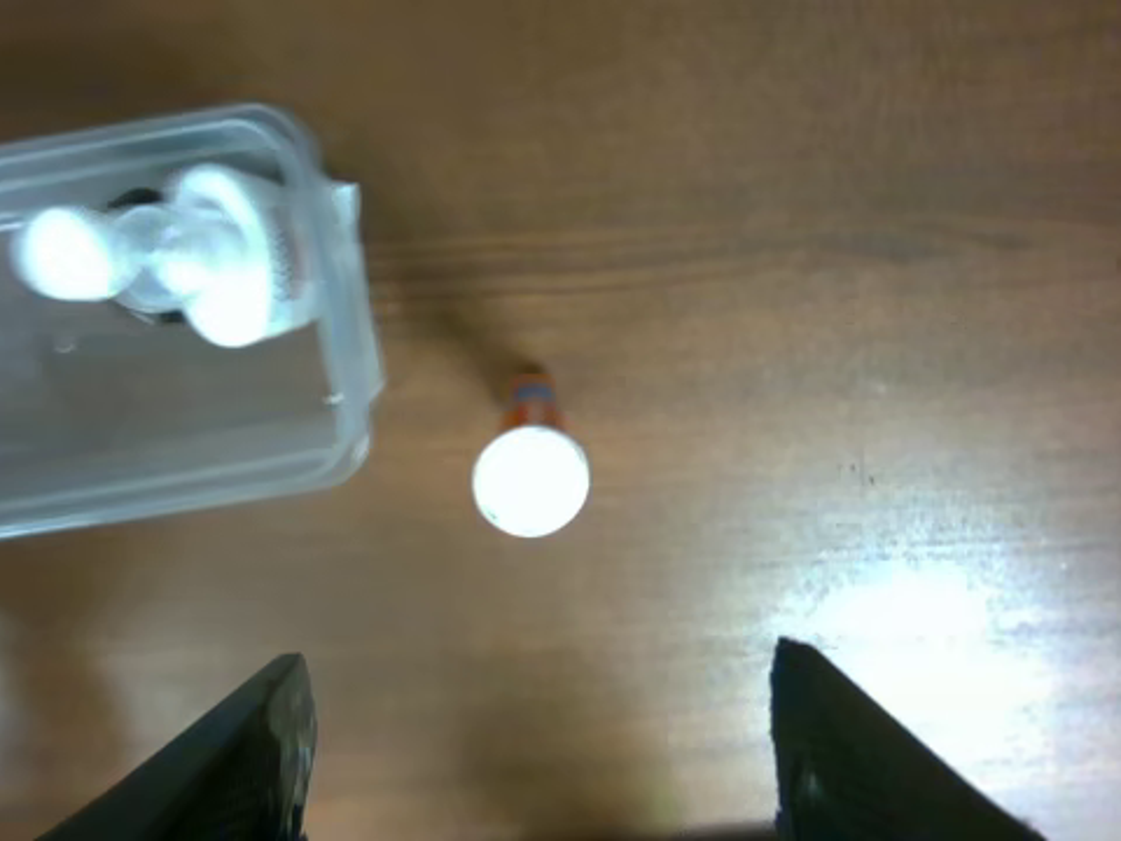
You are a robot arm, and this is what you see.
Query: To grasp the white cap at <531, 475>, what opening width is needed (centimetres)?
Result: 3.5 centimetres
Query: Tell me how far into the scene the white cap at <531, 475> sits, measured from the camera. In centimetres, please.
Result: 23.2 centimetres
